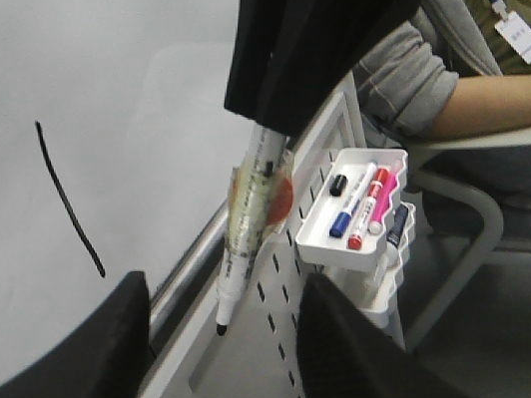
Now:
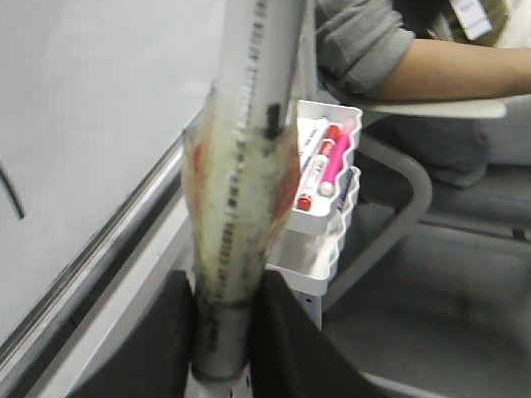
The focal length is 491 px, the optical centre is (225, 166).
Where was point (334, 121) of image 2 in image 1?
[382, 164]
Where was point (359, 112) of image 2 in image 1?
[405, 153]
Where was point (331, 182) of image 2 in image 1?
[379, 220]
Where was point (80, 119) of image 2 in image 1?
[143, 196]
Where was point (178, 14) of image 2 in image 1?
[215, 103]
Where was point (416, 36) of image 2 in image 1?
[461, 76]
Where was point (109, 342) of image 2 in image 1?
[180, 369]
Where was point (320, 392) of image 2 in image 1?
on the gripper
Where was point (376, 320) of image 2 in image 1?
[473, 358]
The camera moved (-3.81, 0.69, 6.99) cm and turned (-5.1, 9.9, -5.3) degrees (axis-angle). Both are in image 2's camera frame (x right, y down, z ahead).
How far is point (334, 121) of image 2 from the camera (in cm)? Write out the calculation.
In image 1: (382, 164)
Lens distortion: small
Without the rotation = (382, 164) rotated by (5.1, -9.9, 5.3) degrees = (294, 131)
Disparity in x = 294 - 334 = -40 px
Pixels from centre = 294 - 225 = 69 px
Depth = (focal length * move right - pixels from centre * move ahead) / disparity = (491 * (-3.81) - 69 * 6.99) / (-40) = (-1870.71 - 482.31) / (-40) = -2353.02 / (-40) = 58.8 cm
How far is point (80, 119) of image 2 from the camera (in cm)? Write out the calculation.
In image 1: (143, 196)
Lens distortion: small
Without the rotation = (143, 196) rotated by (5.1, -9.9, 5.3) degrees = (52, 140)
Disparity in x = 52 - 80 = -28 px
Pixels from centre = 52 - 225 = -173 px
Depth = (focal length * move right - pixels from centre * move ahead) / disparity = (491 * (-3.81) - (-173) * 6.99) / (-28) = (-1870.71 - (-1209.27)) / (-28) = -661.44 / (-28) = 23.6 cm
